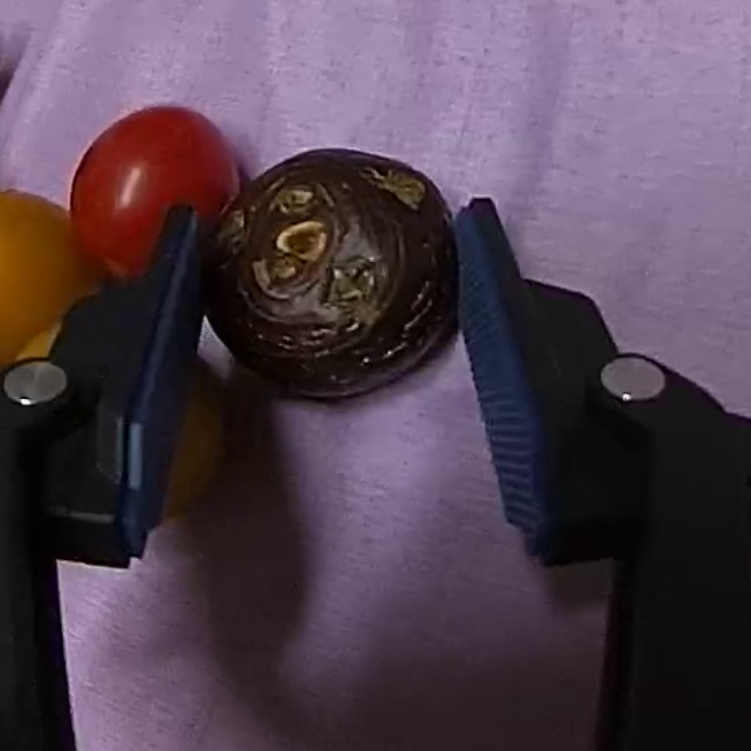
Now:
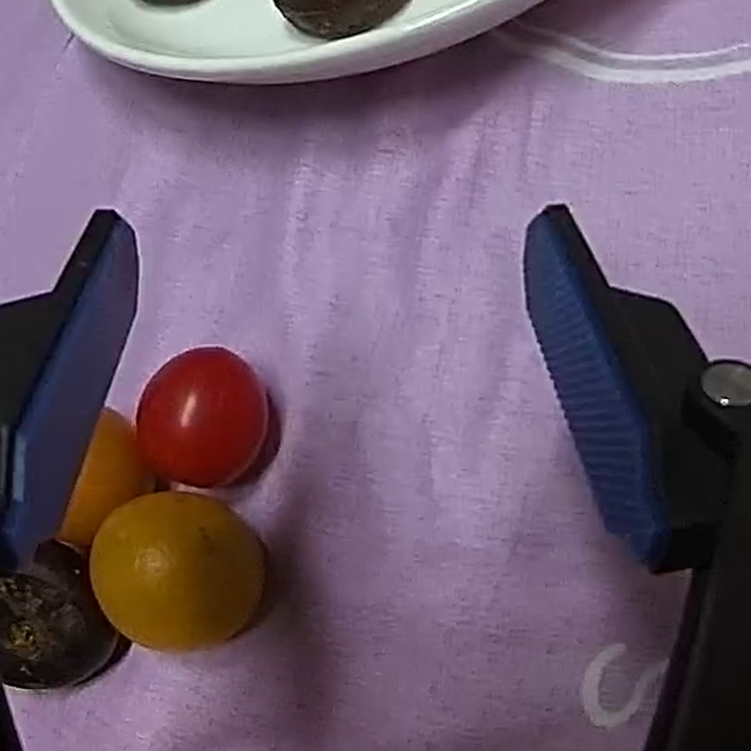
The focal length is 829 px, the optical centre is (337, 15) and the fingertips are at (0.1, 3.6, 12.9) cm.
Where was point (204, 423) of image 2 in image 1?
[154, 205]
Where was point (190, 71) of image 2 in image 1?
out of view
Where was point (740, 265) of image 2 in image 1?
out of view
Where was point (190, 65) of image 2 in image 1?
out of view
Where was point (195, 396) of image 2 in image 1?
[142, 169]
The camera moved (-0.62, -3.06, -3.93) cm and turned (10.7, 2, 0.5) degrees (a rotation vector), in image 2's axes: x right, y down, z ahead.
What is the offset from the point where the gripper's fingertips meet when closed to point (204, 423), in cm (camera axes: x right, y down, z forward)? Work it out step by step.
Same point in image 1: (154, 205)
Lens distortion: noticeable, but triangulation still works here
With the camera's turn undone = (154, 205) rotated by (-10.7, -2, -0.5) degrees = (113, 382)
Disparity in x = 113 - 204 = -91 px
Pixels from centre = 113 - 337 = -224 px
Depth = (focal length * move right - pixels from centre * move ahead) / disparity = (829 * (-0.62) - (-224) * (-3.93)) / (-91) = (-513.98 - 880.32) / (-91) = -1394.3 / (-91) = 15.3 cm
Right of the camera ≈ -2.7 cm
Down from the camera ≈ 8.3 cm
Offset = (right, down, depth) - fingertips = (-2.7, 8.3, 15.3) - (0.1, 3.6, 12.9) = (-2.8, 4.7, 2.4) cm
Between the fingers? no
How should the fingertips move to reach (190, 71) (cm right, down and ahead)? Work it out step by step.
Same point in image 1: out of view, so can't triangulate
Depth by eye ≈ 21.7 cm
Right of the camera = (x - centre x) * depth / focal length = (190 - 337) * 21.7 / 829 = -3.8 cm
Down from the camera = (y - centre y) * depth / focal length = (71 - 15) * 21.7 / 829 = 1.5 cm
Offset = (right, down, depth) - fingertips = (-3.8, 1.5, 21.7) - (0.1, 3.6, 12.9) = (-3.9, -2.1, 8.8) cm
Between the fingers? no
